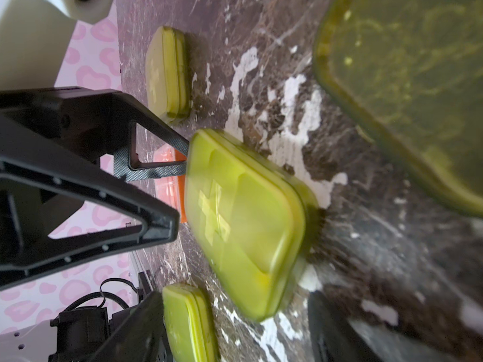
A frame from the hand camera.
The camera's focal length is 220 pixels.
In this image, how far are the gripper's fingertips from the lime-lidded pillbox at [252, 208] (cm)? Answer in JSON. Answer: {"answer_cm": 3.9}
